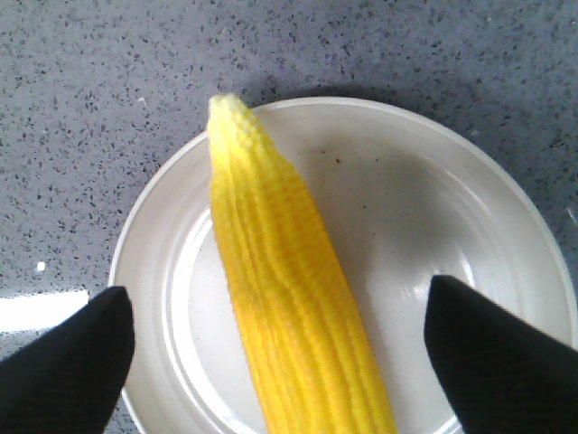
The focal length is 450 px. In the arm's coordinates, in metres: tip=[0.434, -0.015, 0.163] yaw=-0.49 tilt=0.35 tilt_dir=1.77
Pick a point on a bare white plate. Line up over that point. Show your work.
Bare white plate: pixel (416, 205)
Where the gripper would land: (301, 273)
Offset right in the image ≈ 0.042 m
Offset up in the image ≈ 0.019 m
Image right, in the arm's axes = (cos(yaw), sin(yaw)) = (cos(-0.49), sin(-0.49)) = (0.882, -0.471)
Image up, in the arm's axes = (-sin(yaw), cos(yaw)) = (0.471, 0.882)
Move = offset right · image right + offset up · image up = 0.042 · (0.882, -0.471) + 0.019 · (0.471, 0.882) = (0.046, -0.003) m
Target = tip + move = (0.434, -0.015) + (0.046, -0.003) = (0.480, -0.018) m
Length of the move = √(0.046² + (-0.003)²) = 0.046 m
Lined up before the move (within 0.02 m)? 0.046 ≥ 0.02, so no
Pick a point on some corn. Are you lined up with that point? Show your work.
Corn: pixel (318, 382)
Where the gripper would land: (301, 273)
Offset right in the image ≈ 0.008 m
Offset up in the image ≈ -0.036 m
Image right, in the arm's axes = (cos(yaw), sin(yaw)) = (cos(-0.49), sin(-0.49)) = (0.882, -0.471)
Image up, in the arm's axes = (-sin(yaw), cos(yaw)) = (0.471, 0.882)
Move = offset right · image right + offset up · image up = 0.008 · (0.882, -0.471) + (-0.036) · (0.471, 0.882) = (-0.010, -0.036) m
Target = tip + move = (0.434, -0.015) + (-0.010, -0.036) = (0.424, -0.051) m
Length of the move = √((-0.010)² + (-0.036)²) = 0.037 m
Lined up (within 0.02 m)? 0.037 ≥ 0.02, so no
